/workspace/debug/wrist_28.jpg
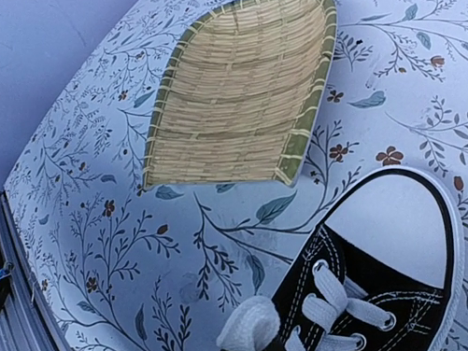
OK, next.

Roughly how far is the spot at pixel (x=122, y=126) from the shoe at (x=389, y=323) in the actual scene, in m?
Roughly 0.332m.
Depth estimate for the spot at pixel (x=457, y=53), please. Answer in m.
Roughly 0.190m.
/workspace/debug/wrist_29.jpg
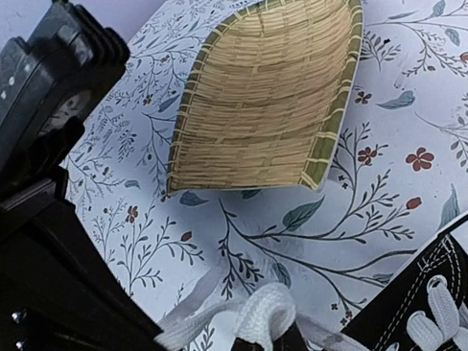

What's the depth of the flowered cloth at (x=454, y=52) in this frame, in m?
Roughly 0.191m.
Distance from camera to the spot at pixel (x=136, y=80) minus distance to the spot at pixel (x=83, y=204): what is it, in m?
Roughly 0.081m.
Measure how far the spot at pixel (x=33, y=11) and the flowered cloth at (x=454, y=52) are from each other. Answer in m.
Roughly 0.664m.
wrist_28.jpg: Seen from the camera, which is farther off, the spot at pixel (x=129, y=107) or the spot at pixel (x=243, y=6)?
The spot at pixel (x=129, y=107).
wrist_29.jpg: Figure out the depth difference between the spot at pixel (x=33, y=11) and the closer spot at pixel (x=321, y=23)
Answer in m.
Roughly 0.229m.
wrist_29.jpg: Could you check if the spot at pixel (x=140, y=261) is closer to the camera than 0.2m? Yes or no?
No.
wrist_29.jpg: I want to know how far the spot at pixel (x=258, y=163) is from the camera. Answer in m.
Roughly 0.217m.
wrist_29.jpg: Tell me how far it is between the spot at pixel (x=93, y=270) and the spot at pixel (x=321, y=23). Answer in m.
Roughly 0.262m.
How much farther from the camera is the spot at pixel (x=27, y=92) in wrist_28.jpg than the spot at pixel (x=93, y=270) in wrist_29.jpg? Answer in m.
0.424m.
